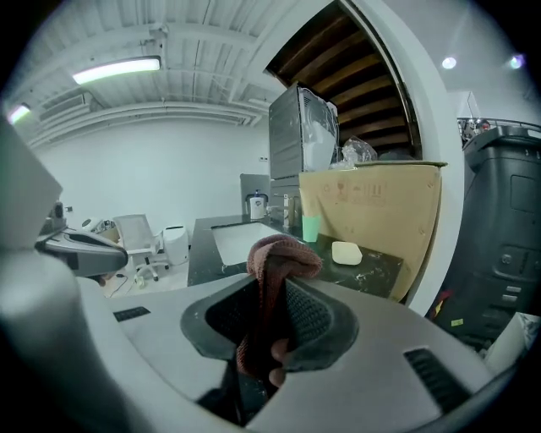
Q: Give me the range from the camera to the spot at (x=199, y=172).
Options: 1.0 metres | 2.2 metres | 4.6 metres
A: 2.2 metres
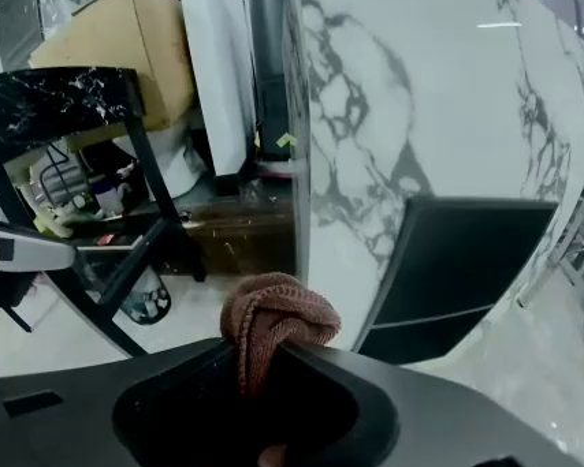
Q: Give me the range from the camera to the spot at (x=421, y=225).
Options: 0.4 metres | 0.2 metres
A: 0.2 metres
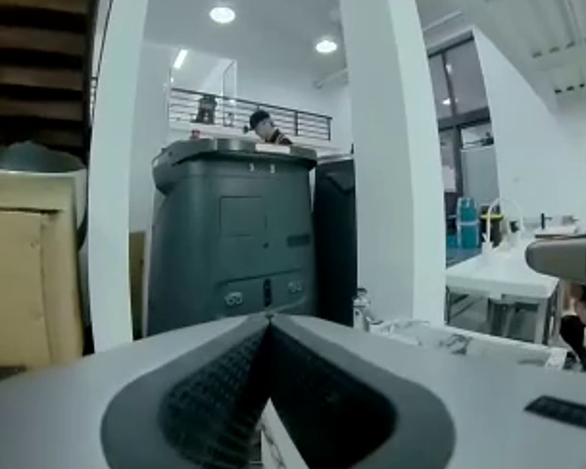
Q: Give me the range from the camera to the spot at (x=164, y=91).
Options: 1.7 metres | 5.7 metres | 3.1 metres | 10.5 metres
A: 1.7 metres
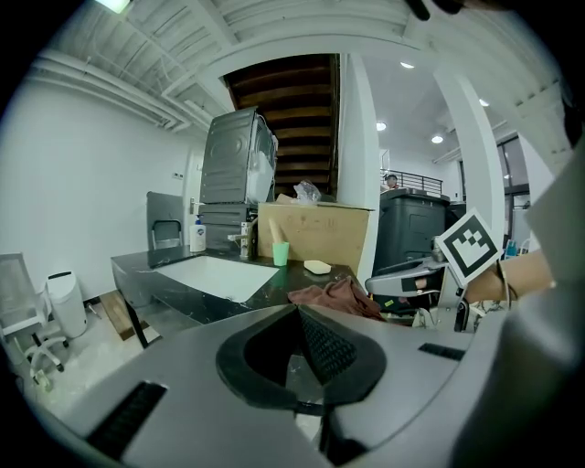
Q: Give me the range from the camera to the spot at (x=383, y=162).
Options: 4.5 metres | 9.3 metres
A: 4.5 metres
